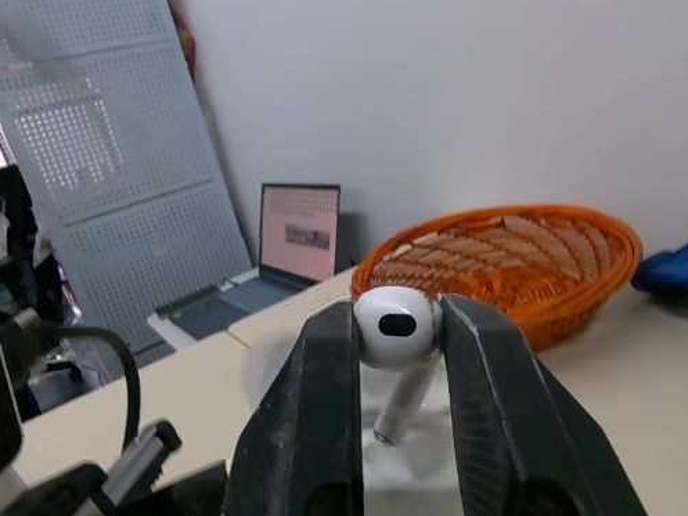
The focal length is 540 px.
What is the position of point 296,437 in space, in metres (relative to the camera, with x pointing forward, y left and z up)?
(0.064, 0.006, -0.021)

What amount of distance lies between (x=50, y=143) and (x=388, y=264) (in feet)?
3.435

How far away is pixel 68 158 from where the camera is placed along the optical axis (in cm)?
134.4

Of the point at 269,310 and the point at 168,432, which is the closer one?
the point at 168,432

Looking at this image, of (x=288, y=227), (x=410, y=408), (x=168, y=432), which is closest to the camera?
(x=410, y=408)

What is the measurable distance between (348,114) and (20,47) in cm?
83.0

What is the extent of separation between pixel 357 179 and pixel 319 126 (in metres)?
0.145

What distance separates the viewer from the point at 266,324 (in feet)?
2.358

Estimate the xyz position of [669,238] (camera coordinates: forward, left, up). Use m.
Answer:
(0.584, -0.359, 0.021)

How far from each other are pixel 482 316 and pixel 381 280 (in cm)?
55.8

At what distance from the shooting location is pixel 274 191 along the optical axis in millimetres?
1255

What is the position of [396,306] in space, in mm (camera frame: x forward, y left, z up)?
(101, -10, -9)

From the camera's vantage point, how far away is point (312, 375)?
0.239 feet

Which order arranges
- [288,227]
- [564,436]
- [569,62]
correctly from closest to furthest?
[564,436] → [569,62] → [288,227]

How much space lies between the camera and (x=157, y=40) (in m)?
1.390

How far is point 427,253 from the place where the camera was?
68.8 cm

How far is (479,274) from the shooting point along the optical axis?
0.655 m

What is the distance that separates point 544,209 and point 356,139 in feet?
1.455

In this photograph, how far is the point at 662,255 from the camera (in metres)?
0.529

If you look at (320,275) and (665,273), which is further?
(320,275)

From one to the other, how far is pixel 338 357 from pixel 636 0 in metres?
0.615

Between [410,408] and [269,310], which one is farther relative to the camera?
[269,310]

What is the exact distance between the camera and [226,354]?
660 millimetres
